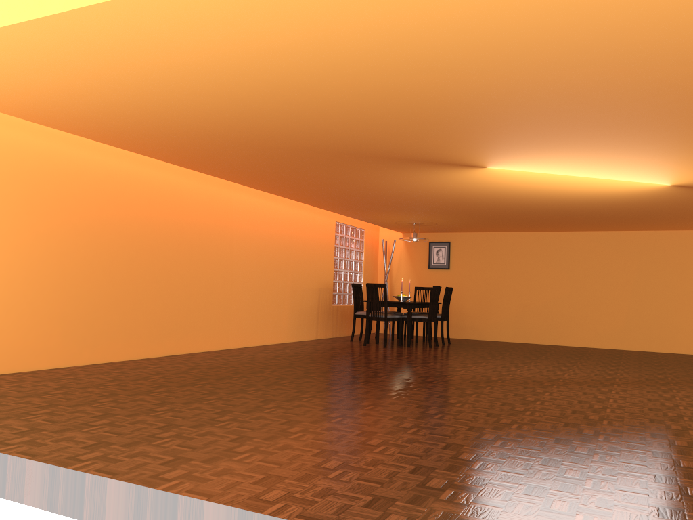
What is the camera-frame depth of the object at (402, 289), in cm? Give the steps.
Edges: (402, 278), (401, 301)
Real size across the line of sight ~ 31.8 cm
Size in pixels = sqrt((402 - 401)**2 + (301 - 278)**2) = 23 px
Focal length ~ 600 px
Distance = focal length * real size / size in pixels = 600 * 31.8 / 23 = 829.6 cm
